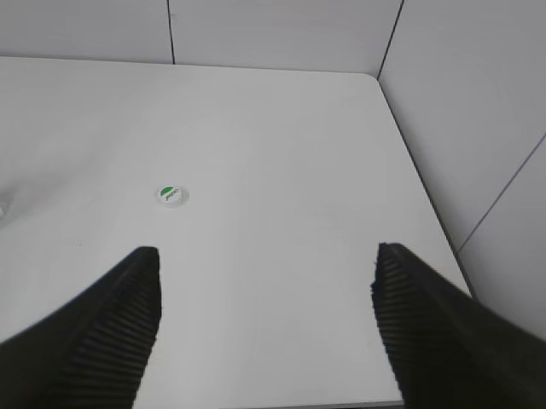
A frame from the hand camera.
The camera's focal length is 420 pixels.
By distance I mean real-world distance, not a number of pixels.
* **measured distance the spot at pixel 431,377 to the spot at pixel 395,364:** 22 mm
* **range the spot at pixel 283,209 to the spot at pixel 159,83:** 329 mm
* **distance camera to the spot at pixel 395,364:** 108 mm
* **extra depth of the spot at pixel 431,377 over the spot at pixel 58,379:** 22 mm
* **camera depth of the spot at pixel 159,83:** 712 mm
